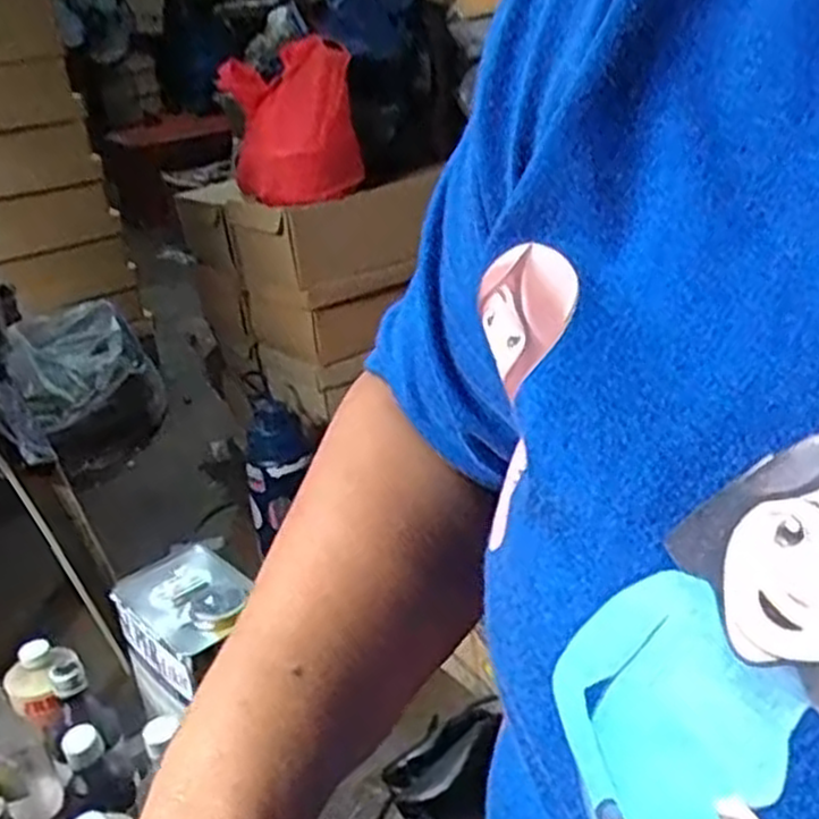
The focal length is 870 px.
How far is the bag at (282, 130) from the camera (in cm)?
111.7
